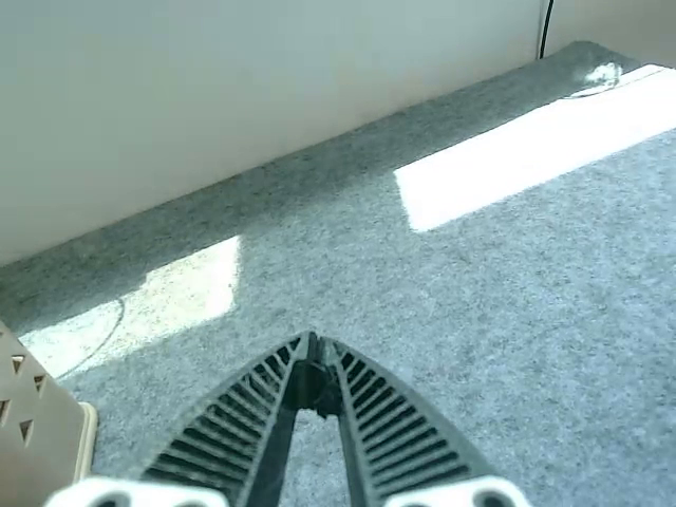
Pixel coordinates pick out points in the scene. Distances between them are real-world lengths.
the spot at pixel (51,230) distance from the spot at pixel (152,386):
23 centimeters.
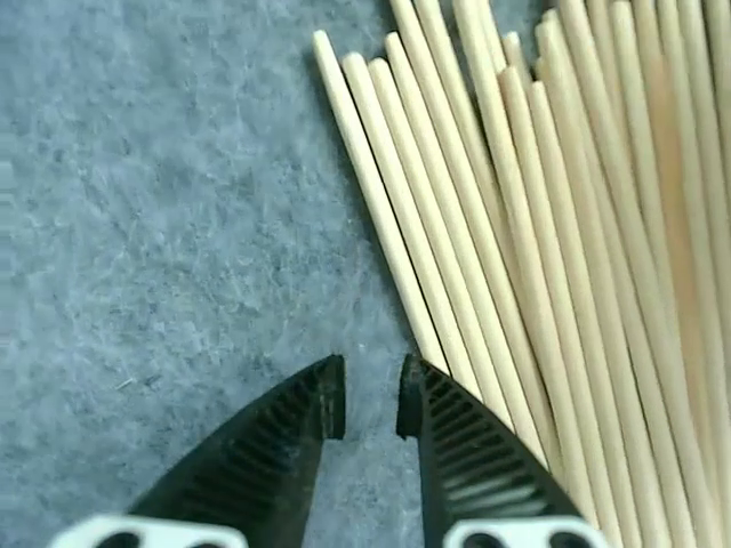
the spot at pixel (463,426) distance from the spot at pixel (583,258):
7 centimeters.
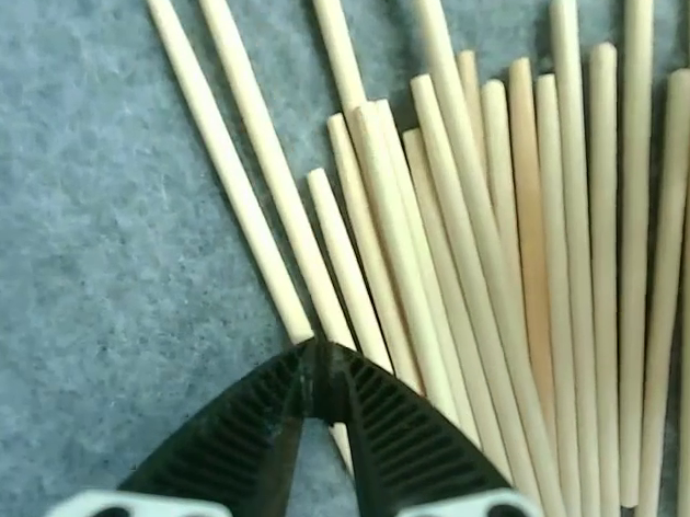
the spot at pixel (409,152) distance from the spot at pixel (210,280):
6 centimeters.
